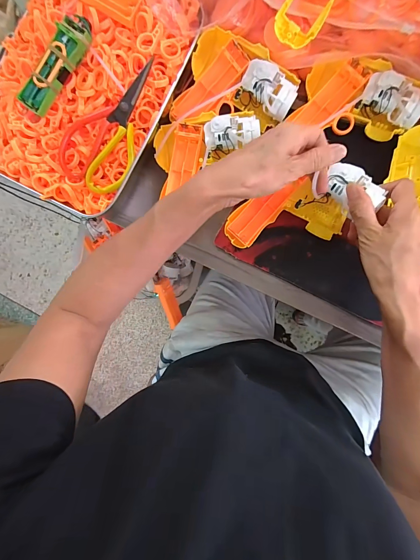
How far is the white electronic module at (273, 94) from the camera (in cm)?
34.1
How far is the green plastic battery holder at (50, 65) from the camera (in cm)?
33.3
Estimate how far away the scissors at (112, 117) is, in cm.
35.3
